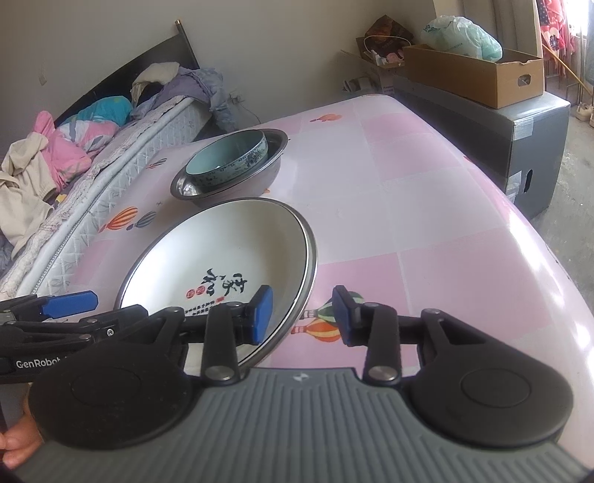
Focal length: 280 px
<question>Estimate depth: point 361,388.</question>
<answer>5.2 centimeters</answer>
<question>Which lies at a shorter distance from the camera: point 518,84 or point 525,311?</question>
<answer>point 525,311</answer>
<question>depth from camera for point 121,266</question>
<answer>32.3 centimeters</answer>
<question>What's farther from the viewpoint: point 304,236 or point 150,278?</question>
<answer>point 150,278</answer>
